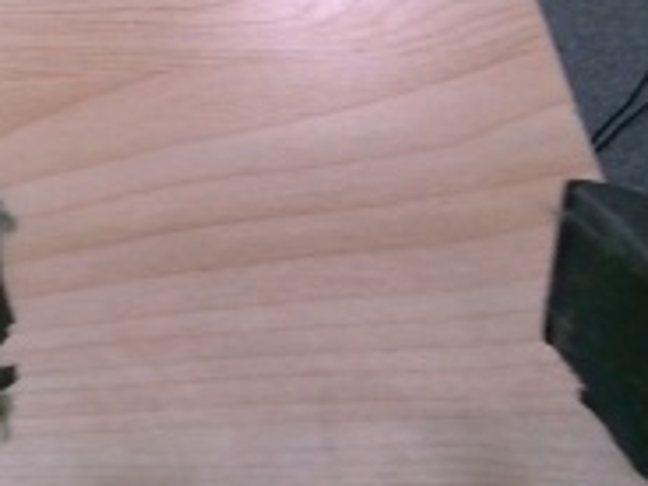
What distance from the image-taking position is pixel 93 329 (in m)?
0.14

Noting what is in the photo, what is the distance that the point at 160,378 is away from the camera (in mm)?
133

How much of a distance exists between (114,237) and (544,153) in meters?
0.09

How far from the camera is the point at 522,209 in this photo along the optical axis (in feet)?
0.51

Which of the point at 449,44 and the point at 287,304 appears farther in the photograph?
the point at 449,44

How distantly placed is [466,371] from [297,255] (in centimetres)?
3.6

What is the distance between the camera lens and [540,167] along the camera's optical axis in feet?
0.52

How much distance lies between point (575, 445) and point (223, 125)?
3.56 inches

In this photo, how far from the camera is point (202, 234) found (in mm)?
149

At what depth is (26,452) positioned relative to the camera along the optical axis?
0.12m

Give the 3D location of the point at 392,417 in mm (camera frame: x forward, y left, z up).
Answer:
(131, -11, -28)

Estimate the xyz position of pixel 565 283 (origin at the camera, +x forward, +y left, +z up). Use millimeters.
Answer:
(96, -28, -5)

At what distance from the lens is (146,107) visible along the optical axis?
0.548 ft

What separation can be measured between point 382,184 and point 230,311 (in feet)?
0.13

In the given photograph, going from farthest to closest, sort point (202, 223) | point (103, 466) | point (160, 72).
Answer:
1. point (160, 72)
2. point (202, 223)
3. point (103, 466)

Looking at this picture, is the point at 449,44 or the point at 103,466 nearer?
the point at 103,466

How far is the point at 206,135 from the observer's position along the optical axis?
16.3 centimetres

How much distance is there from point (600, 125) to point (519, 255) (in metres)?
0.93

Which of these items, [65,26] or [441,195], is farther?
[65,26]

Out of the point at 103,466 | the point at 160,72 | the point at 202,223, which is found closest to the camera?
the point at 103,466

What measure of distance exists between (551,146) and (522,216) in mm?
19

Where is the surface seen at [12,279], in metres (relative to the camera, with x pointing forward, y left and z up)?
(0.143, 0.060, -0.007)

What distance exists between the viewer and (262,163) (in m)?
0.16
